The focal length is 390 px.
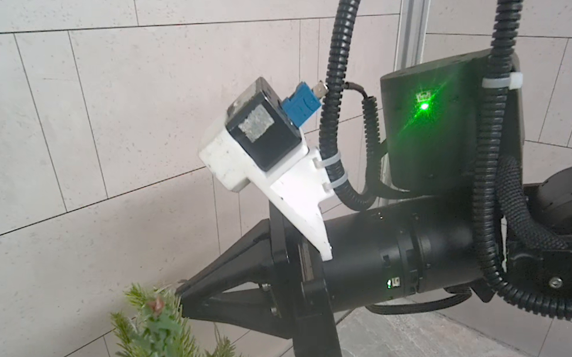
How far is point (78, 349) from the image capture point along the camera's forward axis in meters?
0.38

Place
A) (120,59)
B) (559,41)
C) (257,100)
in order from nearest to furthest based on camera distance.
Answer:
(257,100) < (120,59) < (559,41)

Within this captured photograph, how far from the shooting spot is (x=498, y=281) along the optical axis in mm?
196

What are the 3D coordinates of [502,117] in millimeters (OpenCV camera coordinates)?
(95, -24, 176)

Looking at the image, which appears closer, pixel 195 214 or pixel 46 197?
pixel 46 197

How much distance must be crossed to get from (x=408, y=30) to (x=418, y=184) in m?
0.51

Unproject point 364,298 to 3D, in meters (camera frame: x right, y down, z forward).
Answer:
(0.047, 0.069, 0.229)

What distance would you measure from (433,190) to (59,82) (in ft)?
0.96

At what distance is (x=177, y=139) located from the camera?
0.41 meters

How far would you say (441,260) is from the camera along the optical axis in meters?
0.21

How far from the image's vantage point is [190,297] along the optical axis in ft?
0.86

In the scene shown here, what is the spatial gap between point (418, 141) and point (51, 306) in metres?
0.35

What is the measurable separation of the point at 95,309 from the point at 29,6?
252 millimetres

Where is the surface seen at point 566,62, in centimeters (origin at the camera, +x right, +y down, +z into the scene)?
(38.1, -14.3, 55.7)

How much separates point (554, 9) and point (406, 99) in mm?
485

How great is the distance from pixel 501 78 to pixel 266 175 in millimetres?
109

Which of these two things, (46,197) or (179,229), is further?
(179,229)

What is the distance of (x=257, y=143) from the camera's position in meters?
0.19

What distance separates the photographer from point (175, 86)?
0.40 meters

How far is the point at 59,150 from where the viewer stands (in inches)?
13.21

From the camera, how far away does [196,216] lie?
44.8 centimetres

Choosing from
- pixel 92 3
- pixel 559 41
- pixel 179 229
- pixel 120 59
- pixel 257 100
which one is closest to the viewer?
pixel 257 100
